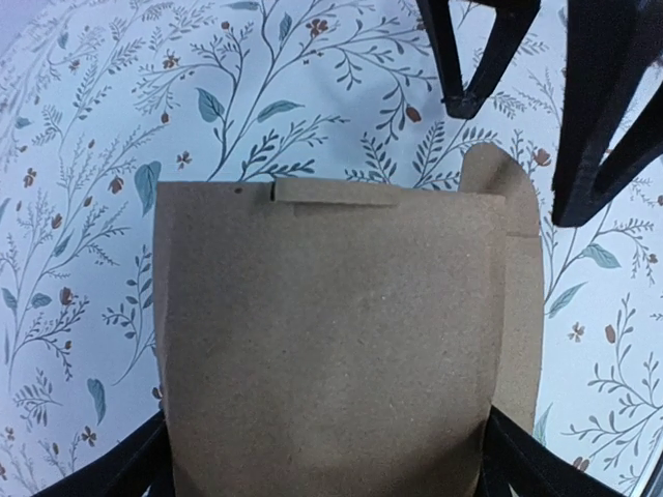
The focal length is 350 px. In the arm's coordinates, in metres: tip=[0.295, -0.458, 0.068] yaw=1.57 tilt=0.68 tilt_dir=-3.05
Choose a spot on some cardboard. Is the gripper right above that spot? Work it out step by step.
Cardboard: pixel (329, 315)
Going straight down, the gripper lands at: (329, 425)
Gap right in the image ≈ 0.001 m
Gap up in the image ≈ 0.032 m
Image right, in the arm's axes = (cos(yaw), sin(yaw)) = (cos(1.57), sin(1.57)) = (0.001, 1.000)
Image up, in the arm's axes = (-sin(yaw), cos(yaw)) = (-1.000, 0.001)
Move = gap right * image right + gap up * image up = 0.001 * (0.001, 1.000) + 0.032 * (-1.000, 0.001) = (-0.032, 0.001) m
Target = tip + move = (0.295, -0.458) + (-0.032, 0.001) = (0.263, -0.457) m
Length of the move = sqrt((-0.032)^2 + 0.001^2) = 0.032 m
Lined up (within 0.02 m)? 0.032 >= 0.02, so no
